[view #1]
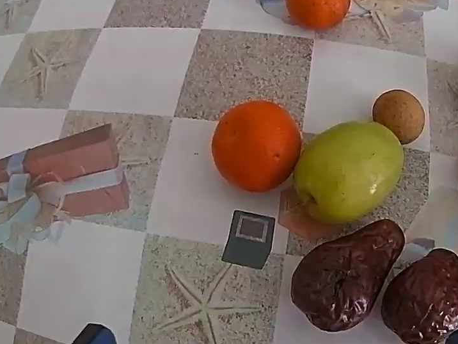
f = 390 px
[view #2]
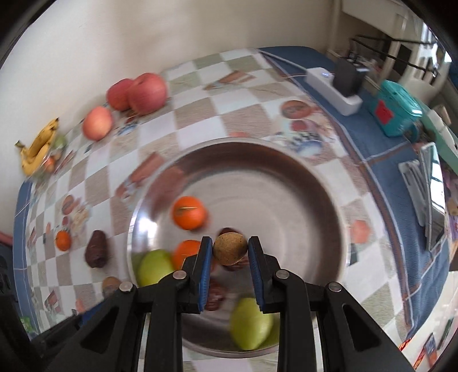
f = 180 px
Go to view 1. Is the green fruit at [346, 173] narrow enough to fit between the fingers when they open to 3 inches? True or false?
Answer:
true
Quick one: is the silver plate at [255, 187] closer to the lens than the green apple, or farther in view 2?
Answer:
farther
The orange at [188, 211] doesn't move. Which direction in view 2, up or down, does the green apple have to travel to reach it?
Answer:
up
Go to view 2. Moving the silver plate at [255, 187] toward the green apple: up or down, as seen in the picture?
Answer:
down
